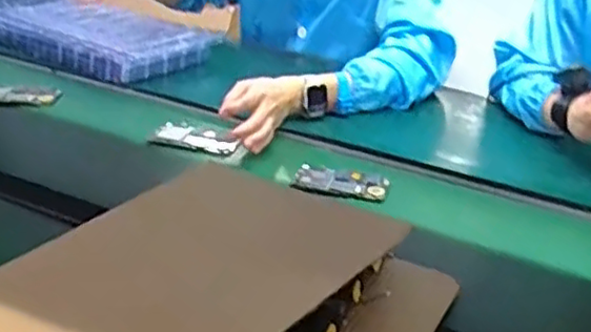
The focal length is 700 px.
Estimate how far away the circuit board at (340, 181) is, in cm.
91.3
